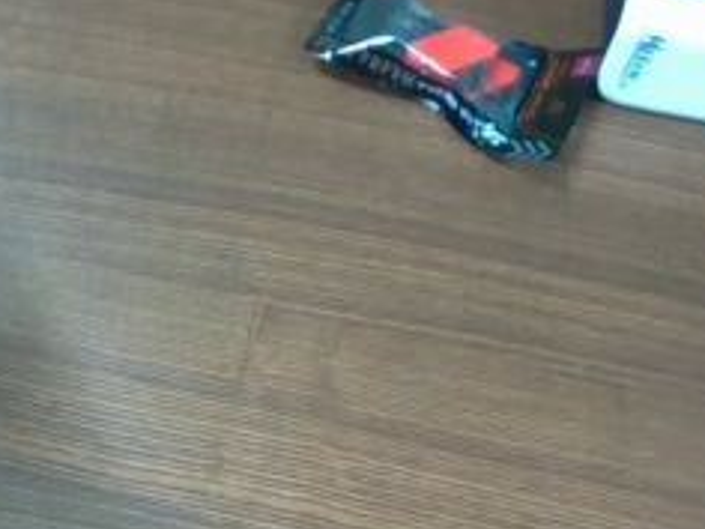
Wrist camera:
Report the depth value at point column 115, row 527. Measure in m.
Around 0.388 metres.

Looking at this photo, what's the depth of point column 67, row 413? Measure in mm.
Maybe 409 millimetres.

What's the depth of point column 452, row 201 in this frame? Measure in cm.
Approximately 49.0 centimetres.

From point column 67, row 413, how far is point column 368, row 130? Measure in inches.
Roughly 8.3 inches.

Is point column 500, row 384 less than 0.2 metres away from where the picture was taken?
No

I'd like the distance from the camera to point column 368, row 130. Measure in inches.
That's 19.9 inches.

